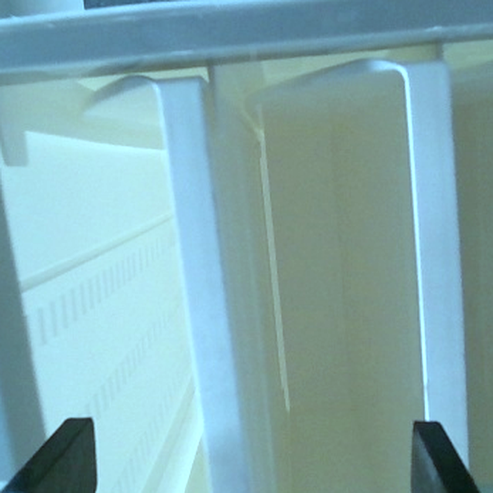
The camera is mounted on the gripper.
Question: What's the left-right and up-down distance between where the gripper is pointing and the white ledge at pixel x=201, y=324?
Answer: Left 1.4 centimetres, then up 4.0 centimetres.

